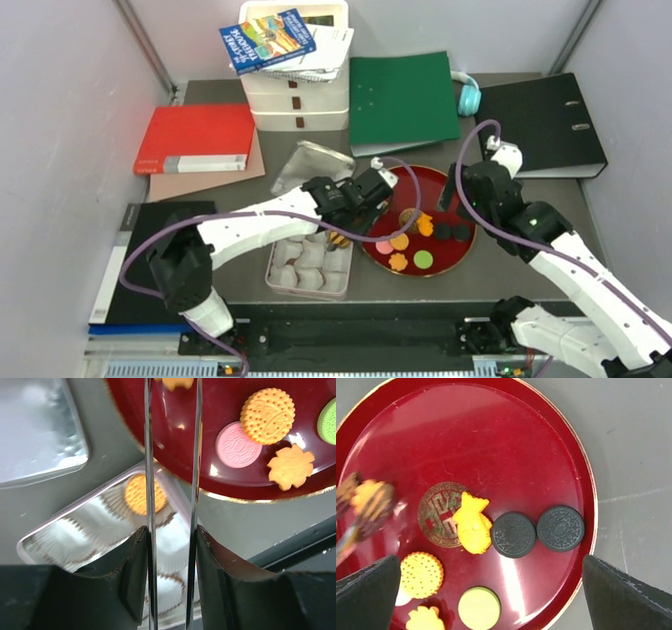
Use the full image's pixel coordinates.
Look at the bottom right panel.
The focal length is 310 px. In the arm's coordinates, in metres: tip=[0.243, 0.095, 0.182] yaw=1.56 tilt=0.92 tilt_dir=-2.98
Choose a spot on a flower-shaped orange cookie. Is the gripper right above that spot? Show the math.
Flower-shaped orange cookie: at (372, 495)
Going straight down, the gripper lands at: (526, 544)
Gap right in the picture ≈ -0.160 m
Gap up in the picture ≈ 0.049 m
Picture right, in the arm's axes = (cos(yaw), sin(yaw)) = (cos(1.56), sin(1.56)) = (0.011, 1.000)
Picture up, in the arm's axes = (-sin(yaw), cos(yaw)) = (-1.000, 0.011)
Move = gap right × picture right + gap up × picture up = -0.160 × (0.011, 1.000) + 0.049 × (-1.000, 0.011) = (-0.051, -0.159) m
Goal = tip + move = (0.243, 0.095) + (-0.051, -0.159) = (0.192, -0.064) m
Distance to move = √((-0.051)² + (-0.159)²) = 0.167 m
Lined up (within 0.02 m)? 0.167 ≥ 0.02, so no
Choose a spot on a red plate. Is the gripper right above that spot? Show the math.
Red plate: at (482, 408)
Going straight down, the gripper lands at: (526, 544)
Gap right in the picture ≈ -0.047 m
Gap up in the picture ≈ 0.141 m
Picture right, in the arm's axes = (cos(yaw), sin(yaw)) = (cos(1.56), sin(1.56)) = (0.011, 1.000)
Picture up, in the arm's axes = (-sin(yaw), cos(yaw)) = (-1.000, 0.011)
Move = gap right × picture right + gap up × picture up = -0.047 × (0.011, 1.000) + 0.141 × (-1.000, 0.011) = (-0.142, -0.045) m
Goal = tip + move = (0.243, 0.095) + (-0.142, -0.045) = (0.101, 0.050) m
Distance to move = √((-0.142)² + (-0.045)²) = 0.149 m
Lined up (within 0.02 m)? 0.149 ≥ 0.02, so no
